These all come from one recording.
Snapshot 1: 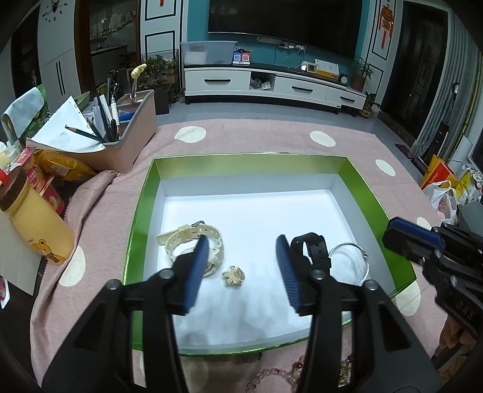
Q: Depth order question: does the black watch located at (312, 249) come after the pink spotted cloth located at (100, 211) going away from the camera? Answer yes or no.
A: no
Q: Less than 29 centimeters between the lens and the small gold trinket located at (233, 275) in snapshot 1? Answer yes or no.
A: yes
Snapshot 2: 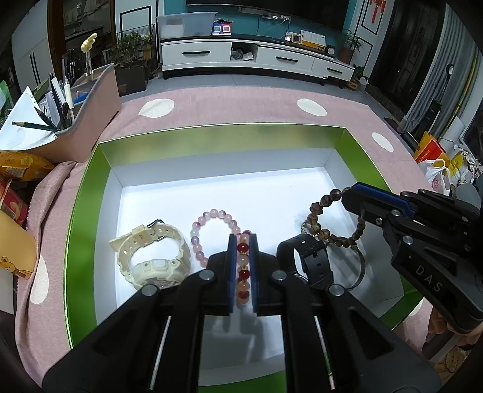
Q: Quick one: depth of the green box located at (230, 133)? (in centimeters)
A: ~16.7 centimeters
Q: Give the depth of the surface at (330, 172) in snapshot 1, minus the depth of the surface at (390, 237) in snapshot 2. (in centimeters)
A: 18.5 centimeters
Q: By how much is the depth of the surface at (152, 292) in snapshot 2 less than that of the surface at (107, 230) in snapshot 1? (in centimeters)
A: 14.6 centimeters
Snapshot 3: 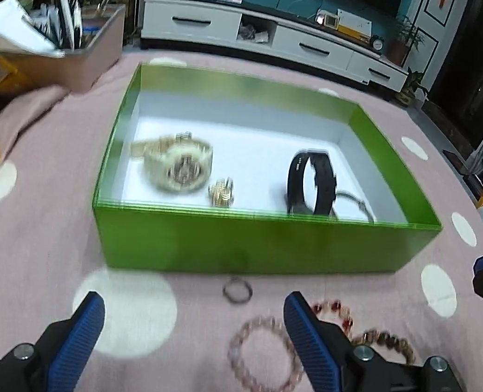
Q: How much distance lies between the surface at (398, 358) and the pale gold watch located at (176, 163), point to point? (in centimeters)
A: ~25.6 centimeters
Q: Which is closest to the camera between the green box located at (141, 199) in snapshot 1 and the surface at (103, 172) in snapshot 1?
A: the green box located at (141, 199) in snapshot 1
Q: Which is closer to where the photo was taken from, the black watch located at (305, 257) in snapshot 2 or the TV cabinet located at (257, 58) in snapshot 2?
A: the black watch
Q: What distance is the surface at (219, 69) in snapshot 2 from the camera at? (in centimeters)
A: ~140.9 centimeters
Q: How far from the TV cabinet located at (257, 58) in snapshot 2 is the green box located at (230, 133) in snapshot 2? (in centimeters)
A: ~165.6 centimeters
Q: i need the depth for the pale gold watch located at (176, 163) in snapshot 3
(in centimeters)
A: ~22.8 centimeters
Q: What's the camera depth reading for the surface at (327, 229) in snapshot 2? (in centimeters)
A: ~17.6 centimeters
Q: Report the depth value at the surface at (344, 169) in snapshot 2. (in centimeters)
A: ~20.5 centimeters
